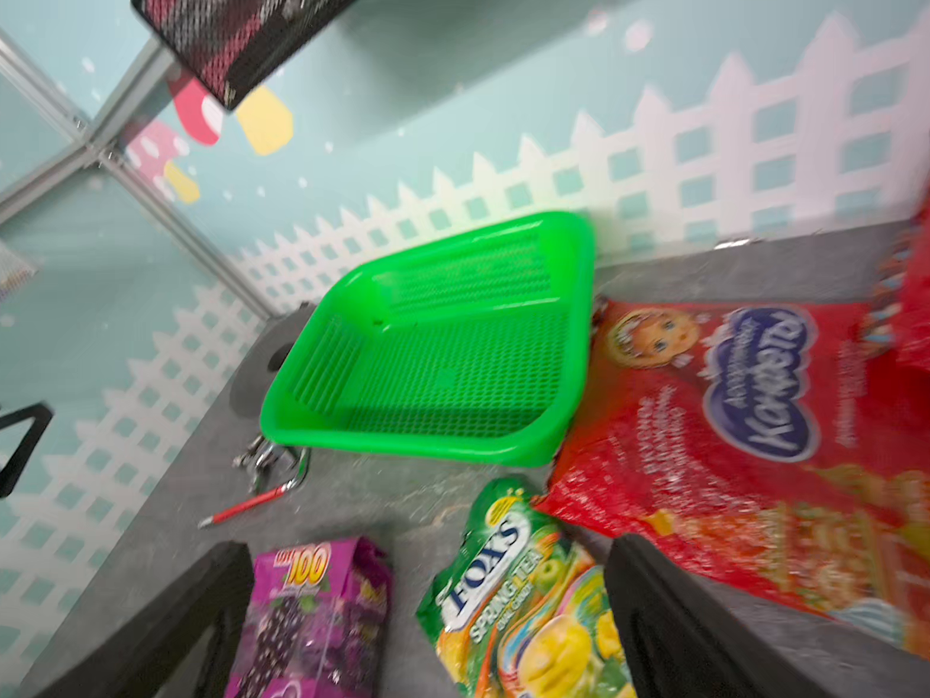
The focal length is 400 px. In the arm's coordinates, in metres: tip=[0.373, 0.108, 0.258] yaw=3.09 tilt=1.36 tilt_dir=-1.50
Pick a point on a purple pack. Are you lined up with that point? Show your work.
Purple pack: pixel (311, 620)
Going straight down, the gripper lands: below the picture
Error right in the picture ~ -0.212 m
Error up in the picture ~ 0.069 m
Picture right, in the arm's axes = (cos(yaw), sin(yaw)) = (cos(3.09), sin(3.09)) = (-0.999, 0.052)
Picture up, in the arm's axes = (-sin(yaw), cos(yaw)) = (-0.052, -0.999)
Move = error right * picture right + error up * picture up = -0.212 * (-0.999, 0.052) + 0.069 * (-0.052, -0.999) = (0.208, -0.080) m
Target = tip + move = (0.373, 0.108) + (0.208, -0.080) = (0.581, 0.028) m
Distance to move = sqrt(0.208**2 + (-0.080)**2) = 0.223 m
Lined up (within 0.02 m)? 0.223 >= 0.02, so no
